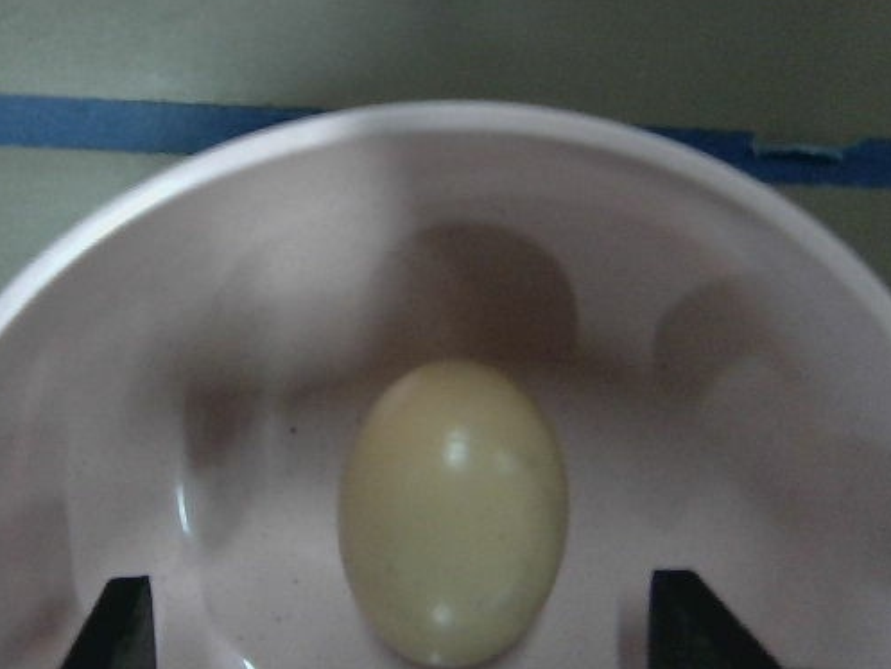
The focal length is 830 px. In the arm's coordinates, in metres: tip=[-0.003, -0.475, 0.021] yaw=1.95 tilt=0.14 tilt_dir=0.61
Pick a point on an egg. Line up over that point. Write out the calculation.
Egg: at (452, 512)
Going straight down, the gripper lands at: (395, 596)
Offset right in the picture ≈ 0.008 m
Offset up in the picture ≈ 0.024 m
Picture right, in the arm's axes = (cos(yaw), sin(yaw)) = (cos(1.95), sin(1.95)) = (-0.370, 0.929)
Picture up, in the arm's axes = (-sin(yaw), cos(yaw)) = (-0.929, -0.370)
Move = offset right · picture right + offset up · picture up = 0.008 · (-0.370, 0.929) + 0.024 · (-0.929, -0.370) = (-0.025, -0.001) m
Target = tip + move = (-0.003, -0.475) + (-0.025, -0.001) = (-0.028, -0.476) m
Distance to move = √((-0.025)² + (-0.001)²) = 0.025 m
Lined up already (within 0.02 m)? 0.025 ≥ 0.02, so no
